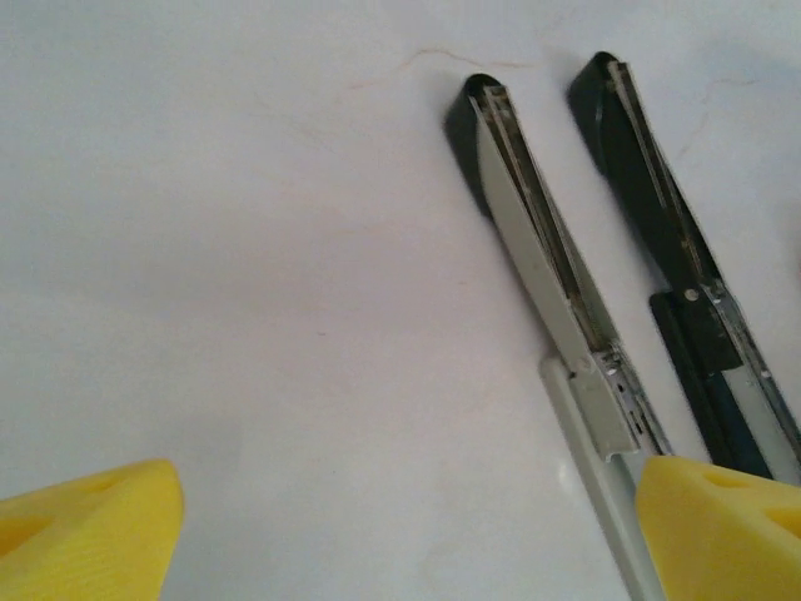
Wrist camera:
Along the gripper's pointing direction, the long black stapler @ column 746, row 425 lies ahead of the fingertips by 12.8 cm.
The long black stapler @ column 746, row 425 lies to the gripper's right.
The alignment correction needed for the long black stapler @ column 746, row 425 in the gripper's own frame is 17.3 cm to the right and 9.3 cm down.
